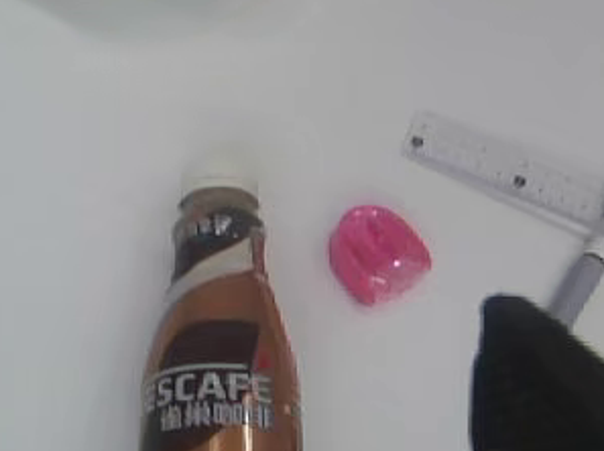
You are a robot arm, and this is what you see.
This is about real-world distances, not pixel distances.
I'd like to know the distance between the spot at pixel (186, 283) and the spot at pixel (442, 17).
=> Approx. 22.8cm.
From this vantage point, how far off is the spot at pixel (165, 356)?
=> Approx. 35.8cm.
Say which is nearer to the lens: the spot at pixel (186, 283) or the spot at pixel (393, 305).
=> The spot at pixel (186, 283).
What depth does the camera see the spot at pixel (1, 354) at?
=> Approx. 38.9cm.
Find the depth of the spot at pixel (442, 17).
=> Approx. 52.3cm.
Range to the spot at pixel (460, 242)?
=> Approx. 46.3cm.
What is the distance between the camera and the spot at pixel (78, 220)?
=> Approx. 42.1cm.
